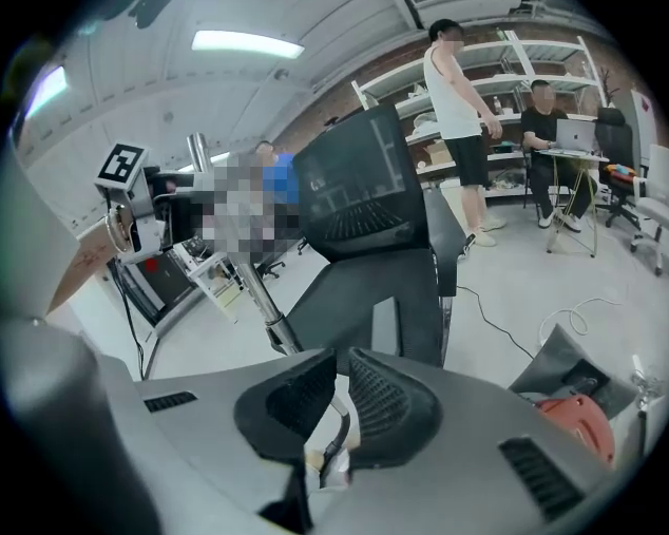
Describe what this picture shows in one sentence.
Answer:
A wide-angle view from a robot or gripper shows a black office chair in a bright workshop, with a person standing near white shelves, another seated at a small table with a laptop, and someone in blue further back.
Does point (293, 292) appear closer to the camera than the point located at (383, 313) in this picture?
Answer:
No
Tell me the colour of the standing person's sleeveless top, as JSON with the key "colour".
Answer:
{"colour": "white"}
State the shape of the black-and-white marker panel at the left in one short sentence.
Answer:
The marker panel is roughly square.
